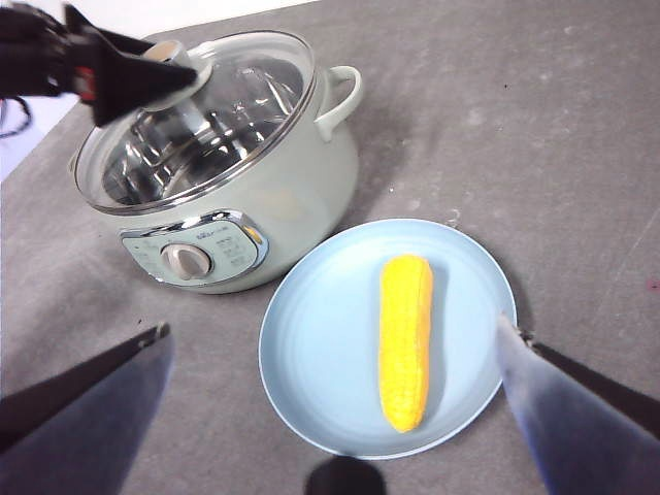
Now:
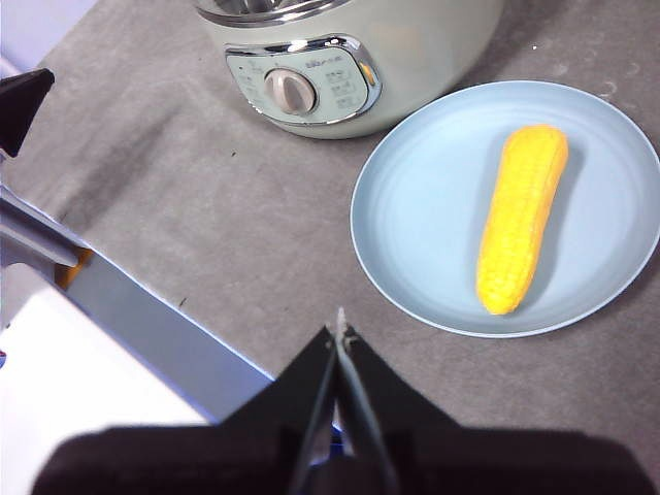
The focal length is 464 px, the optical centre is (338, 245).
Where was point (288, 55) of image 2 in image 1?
[180, 231]
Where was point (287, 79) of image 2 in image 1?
[181, 252]
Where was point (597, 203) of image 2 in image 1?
[466, 311]
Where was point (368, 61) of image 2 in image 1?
[252, 225]
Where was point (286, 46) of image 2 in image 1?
[179, 225]
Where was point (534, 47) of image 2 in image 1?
[391, 190]
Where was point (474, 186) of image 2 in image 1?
[366, 313]
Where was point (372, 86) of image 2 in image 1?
[260, 243]
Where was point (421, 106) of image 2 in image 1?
[308, 251]
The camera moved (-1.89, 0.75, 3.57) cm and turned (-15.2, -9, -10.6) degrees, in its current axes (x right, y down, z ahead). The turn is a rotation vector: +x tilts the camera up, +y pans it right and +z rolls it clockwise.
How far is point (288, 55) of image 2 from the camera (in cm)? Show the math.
Match in image 1: (180, 231)
Lens distortion: small
With the camera's turn undone = (180, 231) rotated by (15.2, 9, 10.6) degrees = (269, 84)
Shift in y = 84 − 55 = 29 px
Pixels from centre = 84 − 245 = -161 px
Depth = (focal length × move down − pixels from centre × move ahead) ÷ shift = (464 × 0.75 − (-161) × 3.57) ÷ 29 = (348 − (-574.77)) ÷ 29 = 922.77 ÷ 29 = 31.8 cm
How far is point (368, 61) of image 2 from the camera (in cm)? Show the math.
Match in image 1: (252, 225)
Lens distortion: small
With the camera's turn undone = (252, 225) rotated by (15.2, 9, 10.6) degrees = (340, 89)
Shift in x = 340 − 368 = -28 px
Pixels from centre = 340 − 338 = 2 px
Depth = (focal length × move right − pixels from centre × move ahead) ÷ shift = (464 × (-1.89) − 2 × 3.57) ÷ (-28) = (-876.96 − 7.14) ÷ (-28) = -884.1 ÷ (-28) = 31.6 cm
